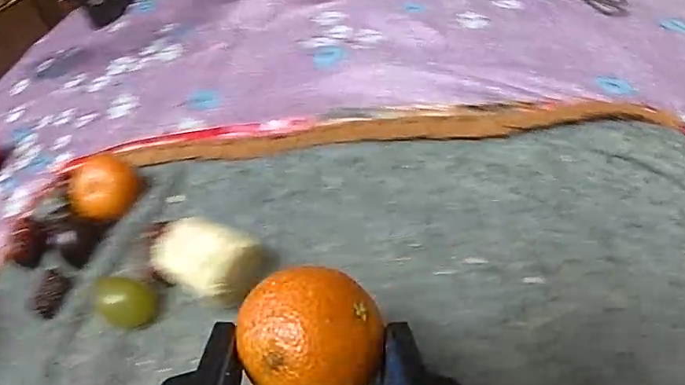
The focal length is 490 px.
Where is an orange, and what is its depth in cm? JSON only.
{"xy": [306, 331], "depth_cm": 10.0}
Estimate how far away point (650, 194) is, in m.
0.162
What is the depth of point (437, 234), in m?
0.185
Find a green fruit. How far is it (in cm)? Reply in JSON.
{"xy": [127, 302], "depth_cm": 18.8}
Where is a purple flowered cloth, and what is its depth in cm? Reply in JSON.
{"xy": [284, 19], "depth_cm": 36.1}
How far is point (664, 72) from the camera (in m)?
0.210
